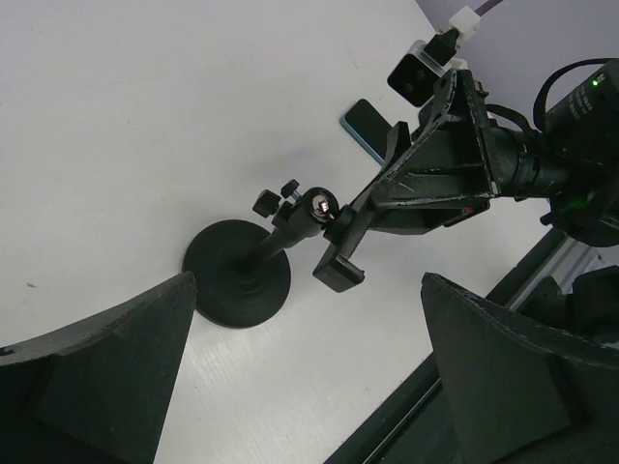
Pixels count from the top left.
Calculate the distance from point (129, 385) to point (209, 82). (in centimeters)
Somewhere around 43.1 centimetres.
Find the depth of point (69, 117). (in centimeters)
36.3 centimetres or so.
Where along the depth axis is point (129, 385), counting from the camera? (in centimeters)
Maybe 9.6 centimetres.
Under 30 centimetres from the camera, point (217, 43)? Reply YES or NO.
NO
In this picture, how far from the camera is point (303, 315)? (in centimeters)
Around 40.7 centimetres.
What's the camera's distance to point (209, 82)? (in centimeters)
Approximately 45.6 centimetres.
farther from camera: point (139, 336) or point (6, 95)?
That's point (6, 95).
